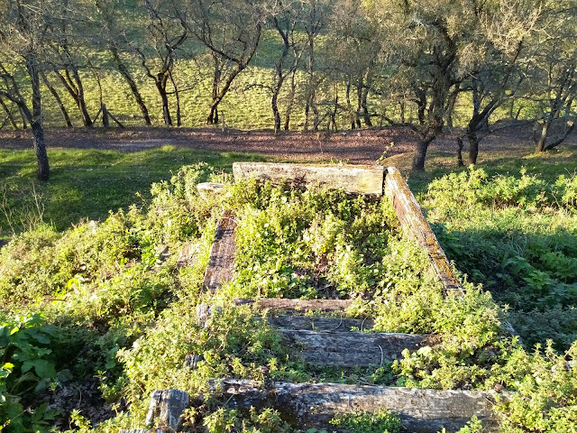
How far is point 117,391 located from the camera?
15.0 feet

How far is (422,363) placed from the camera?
390cm

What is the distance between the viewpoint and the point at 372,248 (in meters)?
6.31

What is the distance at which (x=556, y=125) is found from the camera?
28.4 meters

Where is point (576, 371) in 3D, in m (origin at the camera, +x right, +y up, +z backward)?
(2.00, -1.07, -3.34)

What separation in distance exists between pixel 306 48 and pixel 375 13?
653 centimetres

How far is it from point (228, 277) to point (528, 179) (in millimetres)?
7595

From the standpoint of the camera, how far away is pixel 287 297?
5738mm

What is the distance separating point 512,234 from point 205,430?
5998 millimetres

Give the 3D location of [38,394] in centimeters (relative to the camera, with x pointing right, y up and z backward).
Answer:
(-249, -177, -479)

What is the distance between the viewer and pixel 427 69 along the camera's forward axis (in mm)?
18672

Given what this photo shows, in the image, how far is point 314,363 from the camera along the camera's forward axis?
13.2 feet

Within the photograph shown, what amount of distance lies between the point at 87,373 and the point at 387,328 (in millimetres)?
3151

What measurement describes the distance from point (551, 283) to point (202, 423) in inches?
197

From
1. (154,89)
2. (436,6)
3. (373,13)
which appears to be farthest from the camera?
(154,89)

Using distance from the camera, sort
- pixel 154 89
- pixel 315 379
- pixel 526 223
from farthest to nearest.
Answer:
pixel 154 89
pixel 526 223
pixel 315 379

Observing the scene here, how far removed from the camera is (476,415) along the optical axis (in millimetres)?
3248

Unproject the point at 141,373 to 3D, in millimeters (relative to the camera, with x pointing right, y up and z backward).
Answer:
(-1287, -1382, -4238)

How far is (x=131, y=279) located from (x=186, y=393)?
130 inches

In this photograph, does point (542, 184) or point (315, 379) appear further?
point (542, 184)

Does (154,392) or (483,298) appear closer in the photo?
(154,392)

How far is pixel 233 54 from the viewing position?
89.7 ft
